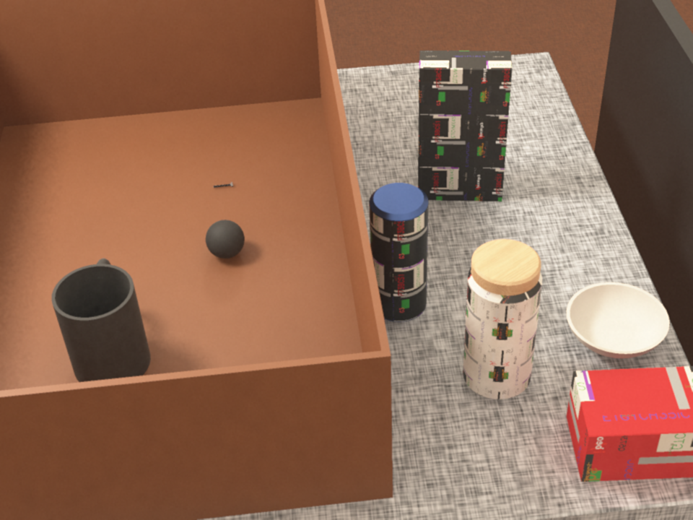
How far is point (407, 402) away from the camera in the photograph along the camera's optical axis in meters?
0.936

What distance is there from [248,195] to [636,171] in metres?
0.498

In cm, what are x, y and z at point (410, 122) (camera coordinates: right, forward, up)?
(7.6, 125.8, 16.4)

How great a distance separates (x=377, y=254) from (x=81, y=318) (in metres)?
0.267

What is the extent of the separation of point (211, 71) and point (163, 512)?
1.959 ft

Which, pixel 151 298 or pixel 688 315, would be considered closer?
pixel 151 298

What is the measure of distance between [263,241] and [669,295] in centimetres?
49.0

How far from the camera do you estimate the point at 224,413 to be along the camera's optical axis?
0.770 m

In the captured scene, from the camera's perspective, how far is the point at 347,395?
0.771m

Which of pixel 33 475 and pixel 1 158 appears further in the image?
pixel 1 158

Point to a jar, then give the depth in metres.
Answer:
[502,318], 0.860 metres

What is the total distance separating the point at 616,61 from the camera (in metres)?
1.359

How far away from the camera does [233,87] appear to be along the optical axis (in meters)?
1.277

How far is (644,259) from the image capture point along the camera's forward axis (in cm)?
131.4

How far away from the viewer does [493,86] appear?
1.043 metres

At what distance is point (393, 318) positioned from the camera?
3.292 ft

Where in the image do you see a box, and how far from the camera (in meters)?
(463, 123), 1.076 meters

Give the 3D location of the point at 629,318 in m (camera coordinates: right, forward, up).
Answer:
(0.267, 0.996, -0.056)

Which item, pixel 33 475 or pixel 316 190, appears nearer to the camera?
pixel 33 475
